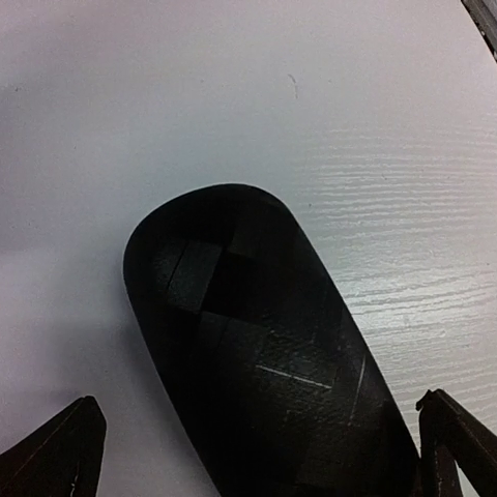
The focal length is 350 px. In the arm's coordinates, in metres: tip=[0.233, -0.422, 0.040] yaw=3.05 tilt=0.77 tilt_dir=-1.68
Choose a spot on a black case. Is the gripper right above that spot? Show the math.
Black case: pixel (232, 300)
Spot straight below the gripper: (251, 425)
Error right in the picture: about -0.005 m
Error up in the picture: about 0.037 m
Picture right, in the arm's axes = (cos(yaw), sin(yaw)) = (cos(3.05), sin(3.05)) = (-0.996, 0.091)
Picture up, in the arm's axes = (-sin(yaw), cos(yaw)) = (-0.091, -0.996)
Move = error right * picture right + error up * picture up = -0.005 * (-0.996, 0.091) + 0.037 * (-0.091, -0.996) = (0.002, -0.037) m
Goal = tip + move = (0.233, -0.422) + (0.002, -0.037) = (0.235, -0.459) m
Length of the move = sqrt(0.002^2 + (-0.037)^2) = 0.037 m
Lined up (within 0.02 m)? 0.037 >= 0.02, so no
